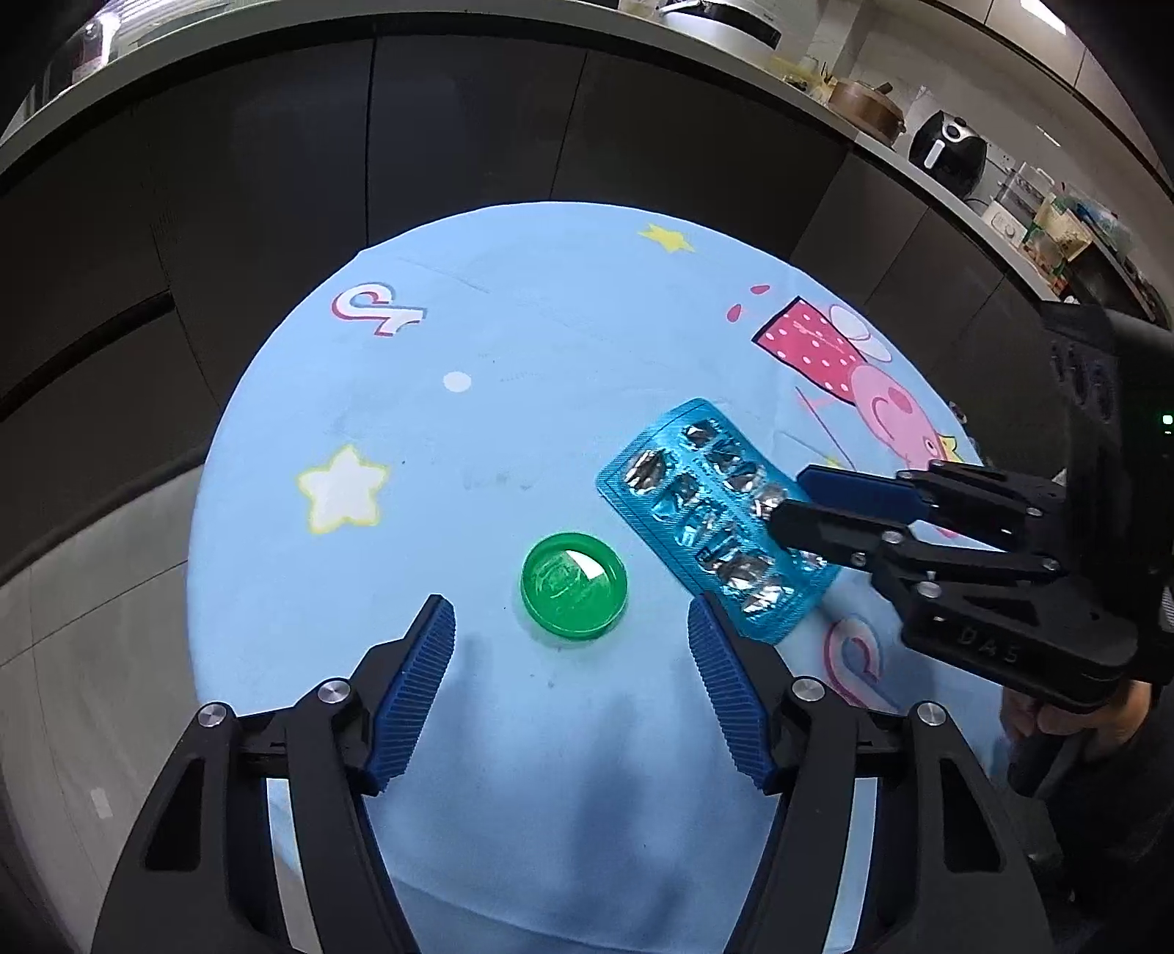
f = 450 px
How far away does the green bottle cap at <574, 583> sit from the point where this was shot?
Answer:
Roughly 156 millimeters from the viewpoint.
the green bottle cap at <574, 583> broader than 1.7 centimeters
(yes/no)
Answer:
Yes.
